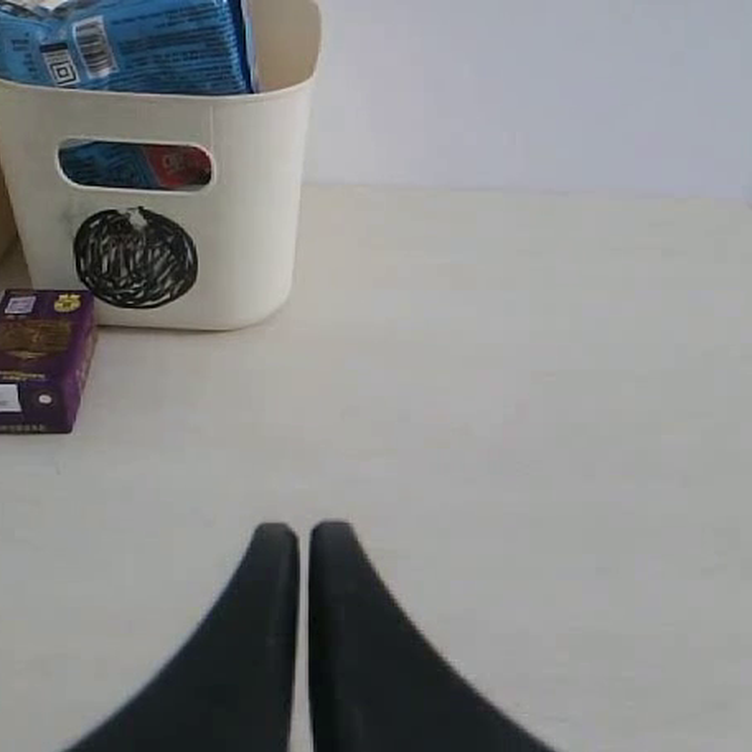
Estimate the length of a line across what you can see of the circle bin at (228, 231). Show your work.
Physical span ≈ 15.7 cm
Edges: (14, 208), (303, 153)
Span in the image = √((303 - 14)² + (208 - 153)²) = 294 px
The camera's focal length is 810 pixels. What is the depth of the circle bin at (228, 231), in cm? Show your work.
Depth = focal length · physical span / span in the image = 810 · 15.7 / 294 = 43.3 cm
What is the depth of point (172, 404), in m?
0.42
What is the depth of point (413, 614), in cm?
32.0
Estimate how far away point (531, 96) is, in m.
0.62
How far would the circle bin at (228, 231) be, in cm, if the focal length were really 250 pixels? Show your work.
Depth = focal length · physical span / span in the image = 250 · 15.7 / 294 = 13.4 cm
